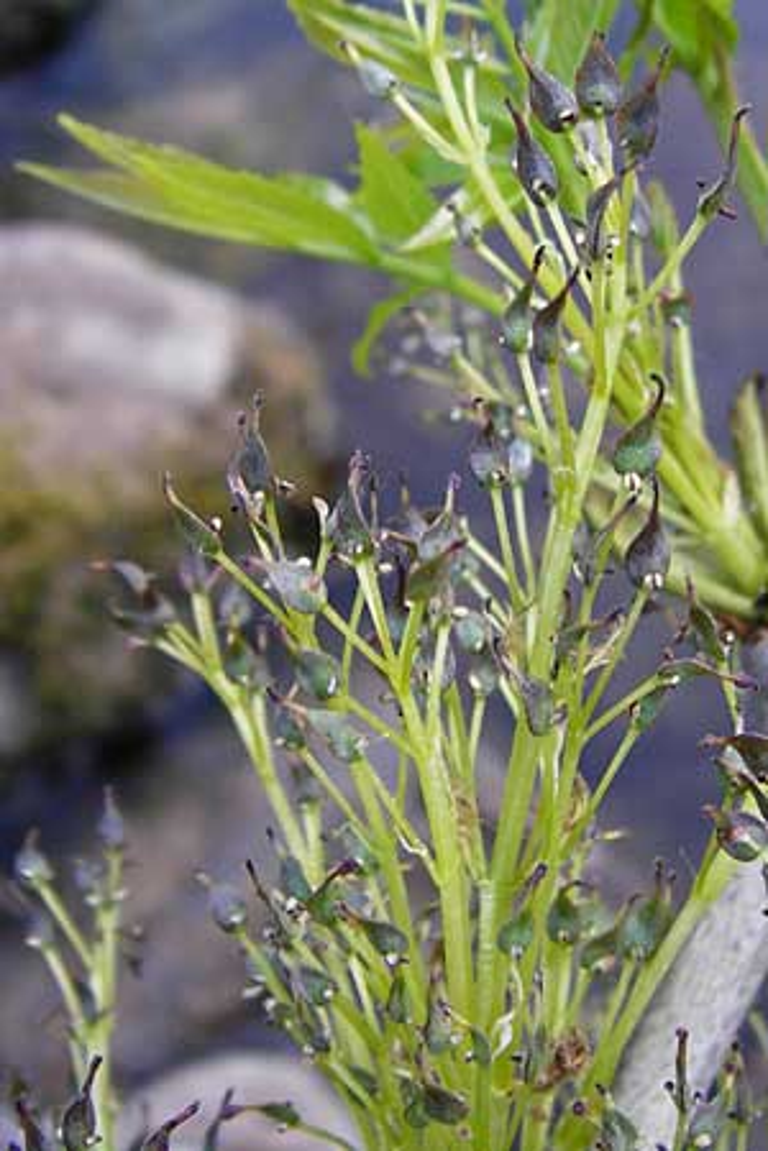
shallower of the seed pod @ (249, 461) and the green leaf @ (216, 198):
the seed pod
